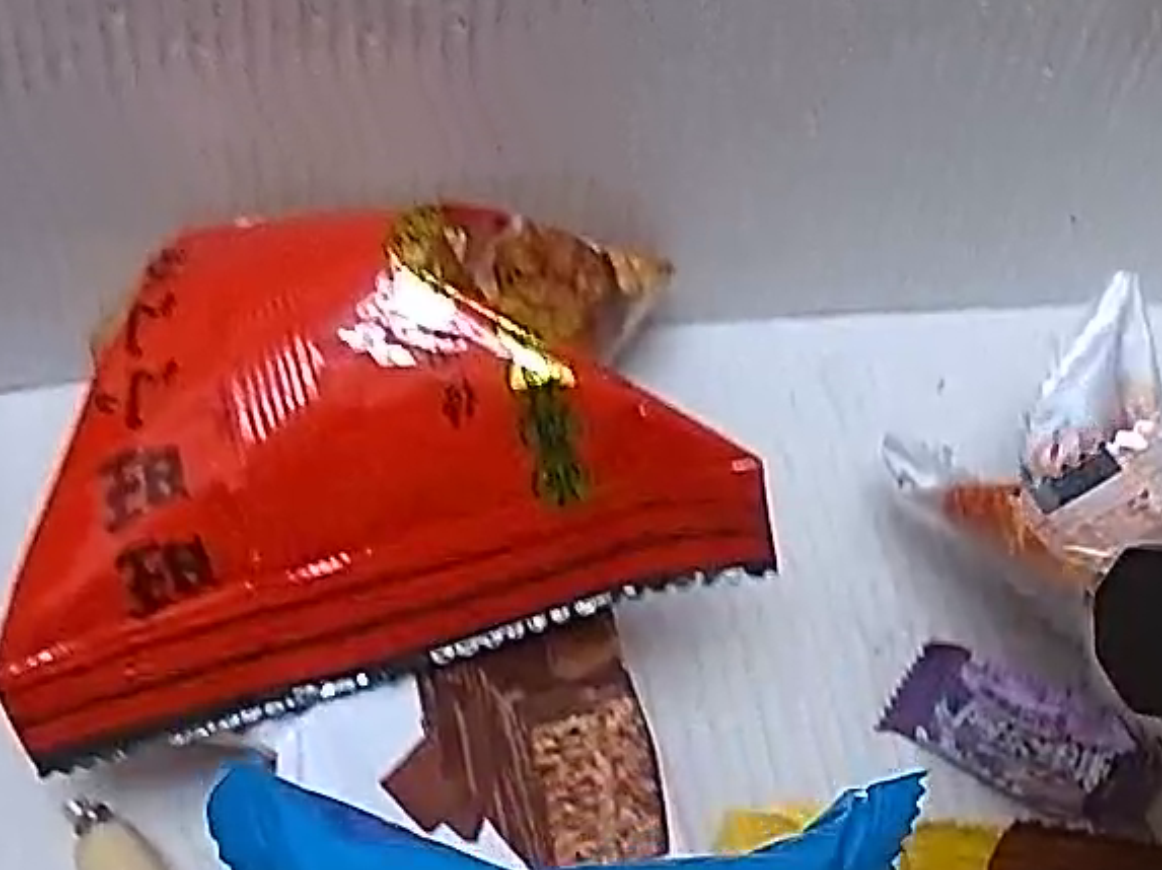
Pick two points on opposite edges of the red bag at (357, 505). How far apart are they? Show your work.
Actual size ~ 6.3 cm
Opposite edges: (274, 219), (404, 667)
Size in the image = sqrt((404 - 274)**2 + (667 - 219)**2) = 466 px
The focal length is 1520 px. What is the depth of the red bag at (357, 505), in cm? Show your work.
Distance from the camera = focal length * actual size / size in the image = 1520 * 6.3 / 466 = 20.5 cm
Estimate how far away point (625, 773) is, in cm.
20.3
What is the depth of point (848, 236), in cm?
26.1
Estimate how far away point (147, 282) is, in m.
0.201
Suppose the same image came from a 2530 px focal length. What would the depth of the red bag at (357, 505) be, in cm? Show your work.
Distance from the camera = focal length * actual size / size in the image = 2530 * 6.3 / 466 = 34.2 cm
